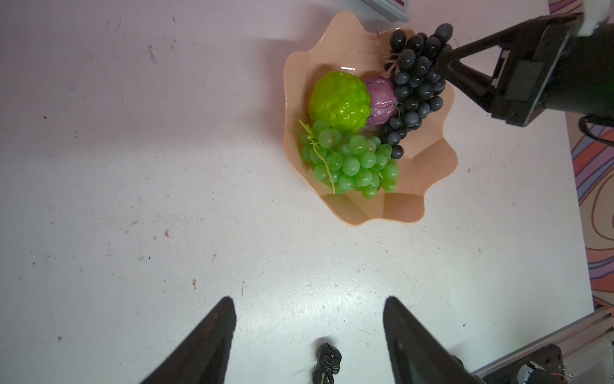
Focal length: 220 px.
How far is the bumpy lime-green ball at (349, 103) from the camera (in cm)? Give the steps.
True size ≈ 7.3 cm
Edges: (312, 91), (371, 110)
Size in the image = sqrt((371 - 312)^2 + (110 - 91)^2) = 62 px
Depth = focal length * true size / size in the image = 220 * 7.3 / 62 = 25.9 cm
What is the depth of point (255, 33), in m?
0.293
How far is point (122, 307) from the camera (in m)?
0.235
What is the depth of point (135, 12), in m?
0.254
